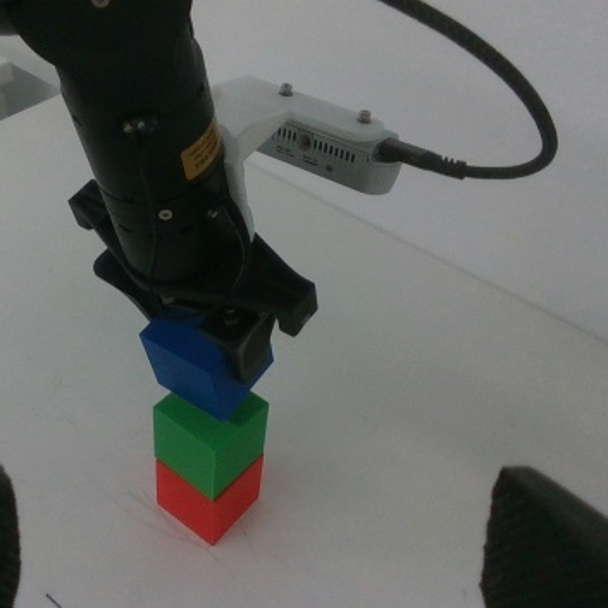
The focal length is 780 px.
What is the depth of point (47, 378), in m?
0.60
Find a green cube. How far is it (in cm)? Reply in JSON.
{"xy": [205, 448], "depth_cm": 44.6}
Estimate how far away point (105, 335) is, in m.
0.64
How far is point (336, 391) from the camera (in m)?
0.61
